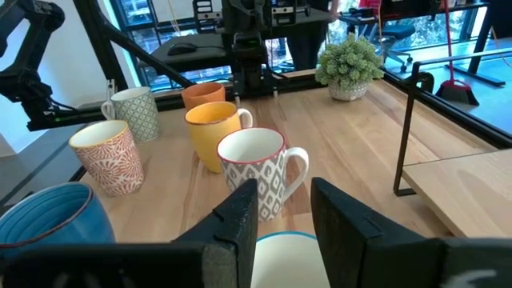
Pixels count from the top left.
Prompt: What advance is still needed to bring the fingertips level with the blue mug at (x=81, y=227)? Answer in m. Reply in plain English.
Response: The fingertips would draw level with the blue mug at (x=81, y=227) after a forward move of 0.112 metres.

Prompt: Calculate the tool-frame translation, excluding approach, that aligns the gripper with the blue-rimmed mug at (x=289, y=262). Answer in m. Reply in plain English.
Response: To center the blue-rimmed mug at (x=289, y=262) on the tool axis, the gripper moves 0.011 metres right and 0.099 metres down.

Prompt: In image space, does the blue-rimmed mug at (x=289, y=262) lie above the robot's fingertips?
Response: No.

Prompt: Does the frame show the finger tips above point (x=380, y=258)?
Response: Yes.

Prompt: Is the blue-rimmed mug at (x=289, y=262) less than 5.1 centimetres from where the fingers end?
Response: No

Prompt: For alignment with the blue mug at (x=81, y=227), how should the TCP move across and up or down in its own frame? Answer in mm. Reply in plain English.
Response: Aligning the claw with the blue mug at (x=81, y=227) in the gripper's own frame takes 188 millimetres left and 110 millimetres down.

